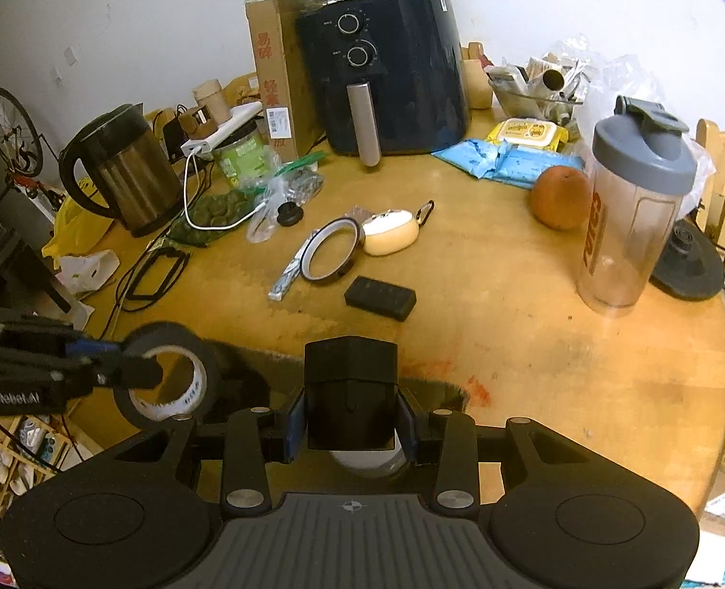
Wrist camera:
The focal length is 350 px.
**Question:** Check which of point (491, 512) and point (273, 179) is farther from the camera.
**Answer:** Point (273, 179).

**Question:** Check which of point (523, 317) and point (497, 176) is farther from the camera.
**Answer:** Point (497, 176).

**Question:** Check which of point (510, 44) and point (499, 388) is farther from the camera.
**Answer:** Point (510, 44).

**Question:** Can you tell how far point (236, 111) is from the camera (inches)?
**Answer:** 22.3 inches.

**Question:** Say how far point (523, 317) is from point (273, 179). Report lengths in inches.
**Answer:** 16.7 inches.

